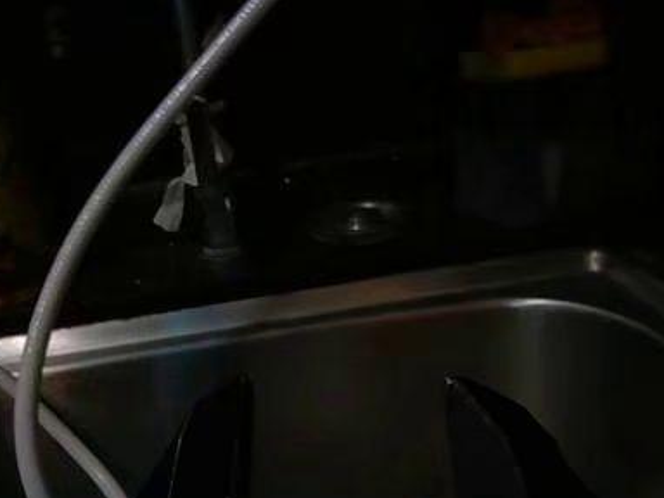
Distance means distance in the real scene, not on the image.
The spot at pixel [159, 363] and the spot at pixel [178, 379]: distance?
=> roughly 1.6 centimeters
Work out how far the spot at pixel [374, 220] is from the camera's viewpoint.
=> roughly 50.7 centimeters
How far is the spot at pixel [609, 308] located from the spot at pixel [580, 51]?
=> roughly 16.4 centimeters
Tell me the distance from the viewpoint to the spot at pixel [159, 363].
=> roughly 44.3 centimeters
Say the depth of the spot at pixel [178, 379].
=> roughly 44.7 centimeters
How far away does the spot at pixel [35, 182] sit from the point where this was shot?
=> roughly 47.7 centimeters
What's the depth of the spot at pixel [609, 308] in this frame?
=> roughly 43.9 centimeters
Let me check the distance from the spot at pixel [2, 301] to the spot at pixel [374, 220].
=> roughly 26.2 centimeters
